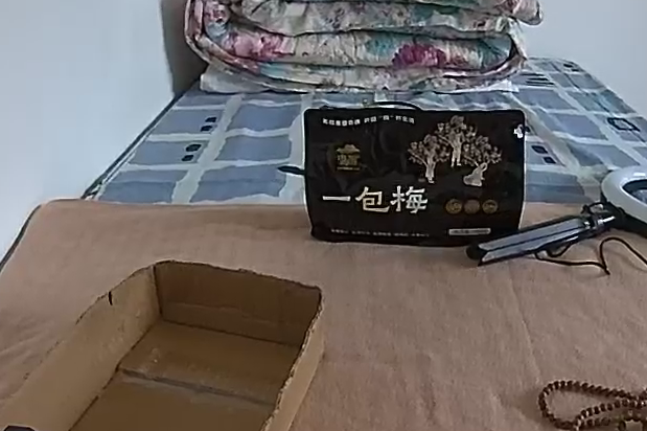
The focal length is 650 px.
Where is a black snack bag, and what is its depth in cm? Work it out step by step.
Pixel: (394, 176)
Endpoints: (305, 176), (524, 176)
Size in pixels = 524 - 305 = 219 px
Real size ≈ 23.8 cm
Depth = focal length × real size / size in pixels = 650 × 23.8 / 219 = 70.6 cm
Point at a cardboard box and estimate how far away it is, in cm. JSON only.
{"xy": [167, 403], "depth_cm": 48.6}
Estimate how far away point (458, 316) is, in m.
0.595
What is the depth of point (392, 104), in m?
1.273
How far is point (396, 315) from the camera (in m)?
0.601
